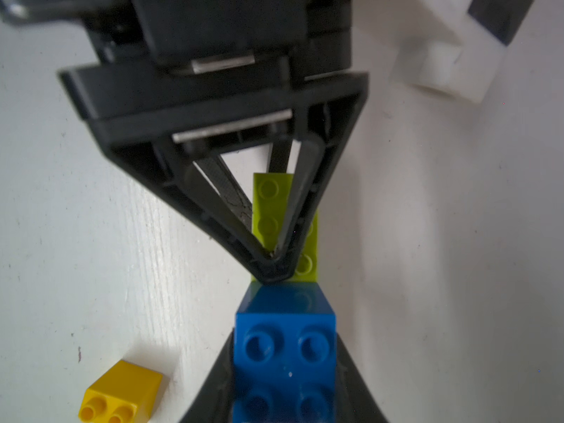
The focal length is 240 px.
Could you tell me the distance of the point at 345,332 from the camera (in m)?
0.154

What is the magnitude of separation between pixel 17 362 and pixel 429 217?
280mm

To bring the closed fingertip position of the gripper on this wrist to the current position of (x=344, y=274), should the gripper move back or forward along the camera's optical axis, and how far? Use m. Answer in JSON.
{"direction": "forward", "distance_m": 0.058}

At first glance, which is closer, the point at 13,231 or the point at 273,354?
the point at 273,354

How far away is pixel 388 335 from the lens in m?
0.154

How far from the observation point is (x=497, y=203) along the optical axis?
0.510 ft

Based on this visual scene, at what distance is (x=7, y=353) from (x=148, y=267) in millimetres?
105

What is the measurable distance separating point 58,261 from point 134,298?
0.054 meters

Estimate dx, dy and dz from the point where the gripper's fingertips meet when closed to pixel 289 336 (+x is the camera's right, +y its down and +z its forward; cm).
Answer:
(0.2, -1.4, -2.2)

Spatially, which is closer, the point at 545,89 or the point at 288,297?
the point at 288,297

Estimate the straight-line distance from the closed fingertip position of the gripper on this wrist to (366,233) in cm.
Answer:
8.8

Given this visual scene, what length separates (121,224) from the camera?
0.501 feet

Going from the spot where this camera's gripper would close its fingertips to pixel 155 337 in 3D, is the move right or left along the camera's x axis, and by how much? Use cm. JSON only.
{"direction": "left", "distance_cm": 8.2}

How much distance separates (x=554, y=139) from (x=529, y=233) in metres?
0.061

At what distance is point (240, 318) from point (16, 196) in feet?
0.595

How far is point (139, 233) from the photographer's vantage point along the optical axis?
6.02 inches

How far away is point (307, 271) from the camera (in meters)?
0.109

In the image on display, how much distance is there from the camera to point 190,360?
15.3cm

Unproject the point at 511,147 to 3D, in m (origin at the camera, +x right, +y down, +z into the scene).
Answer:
(0.150, -0.039, 0.156)

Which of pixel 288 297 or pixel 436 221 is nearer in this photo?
pixel 288 297

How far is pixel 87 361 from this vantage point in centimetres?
15.3

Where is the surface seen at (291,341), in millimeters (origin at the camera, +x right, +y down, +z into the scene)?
(3, 37, 73)

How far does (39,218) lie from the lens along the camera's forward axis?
15.3cm

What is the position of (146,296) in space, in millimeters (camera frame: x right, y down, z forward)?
(-88, 51, 153)
